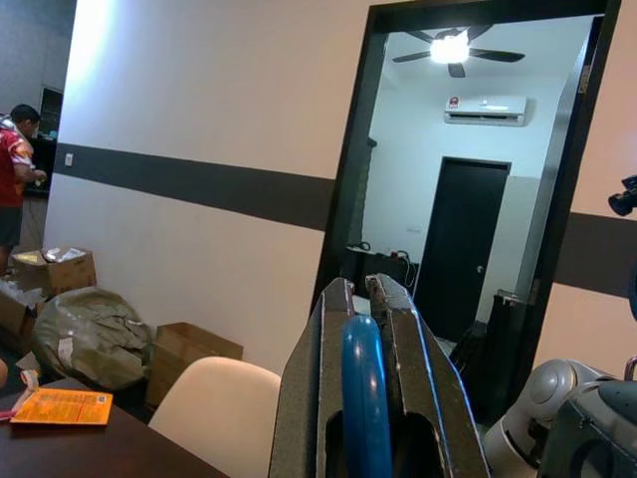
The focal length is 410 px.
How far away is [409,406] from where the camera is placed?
66 mm

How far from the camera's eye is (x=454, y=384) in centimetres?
7.1

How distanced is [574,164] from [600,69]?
28.5 cm

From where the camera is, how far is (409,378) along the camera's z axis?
70 millimetres

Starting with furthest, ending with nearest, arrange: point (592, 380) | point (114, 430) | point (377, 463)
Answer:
point (114, 430) > point (592, 380) > point (377, 463)

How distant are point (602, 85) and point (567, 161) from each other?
0.764ft

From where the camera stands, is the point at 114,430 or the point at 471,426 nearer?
the point at 471,426

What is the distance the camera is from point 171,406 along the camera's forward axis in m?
0.86

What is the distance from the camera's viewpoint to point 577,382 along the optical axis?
0.31 meters

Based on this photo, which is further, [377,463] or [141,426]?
[141,426]

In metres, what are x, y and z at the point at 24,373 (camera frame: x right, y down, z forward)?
(-0.539, 0.253, 0.732)

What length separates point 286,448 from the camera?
6.4 centimetres

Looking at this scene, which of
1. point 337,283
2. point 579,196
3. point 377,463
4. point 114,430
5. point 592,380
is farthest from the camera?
point 579,196

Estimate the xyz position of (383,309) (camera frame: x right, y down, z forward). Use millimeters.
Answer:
(13, 15, 85)

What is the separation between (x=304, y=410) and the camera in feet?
0.22

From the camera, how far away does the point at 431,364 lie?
0.242ft

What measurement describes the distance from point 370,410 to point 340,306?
28 mm

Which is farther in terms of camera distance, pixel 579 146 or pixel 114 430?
pixel 579 146

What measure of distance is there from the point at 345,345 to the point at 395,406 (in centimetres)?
1.3

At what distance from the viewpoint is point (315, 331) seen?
81 mm

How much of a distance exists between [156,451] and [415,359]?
0.76 m

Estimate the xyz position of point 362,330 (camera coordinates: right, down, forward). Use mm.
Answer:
(7, 16, 69)

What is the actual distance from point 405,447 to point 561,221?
138.3 cm
